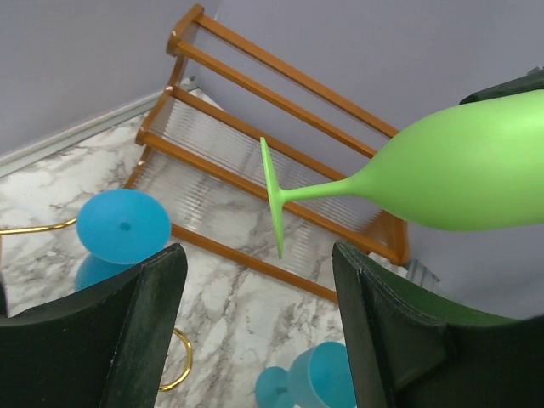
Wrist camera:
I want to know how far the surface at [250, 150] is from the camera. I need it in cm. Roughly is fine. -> about 81 centimeters
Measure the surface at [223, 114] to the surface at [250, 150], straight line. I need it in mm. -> about 230 millimeters
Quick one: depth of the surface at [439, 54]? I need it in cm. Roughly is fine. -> about 60 centimeters
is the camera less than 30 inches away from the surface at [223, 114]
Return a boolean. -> true
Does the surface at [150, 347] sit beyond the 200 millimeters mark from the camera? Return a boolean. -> false
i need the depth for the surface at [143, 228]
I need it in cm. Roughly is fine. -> about 29 centimeters
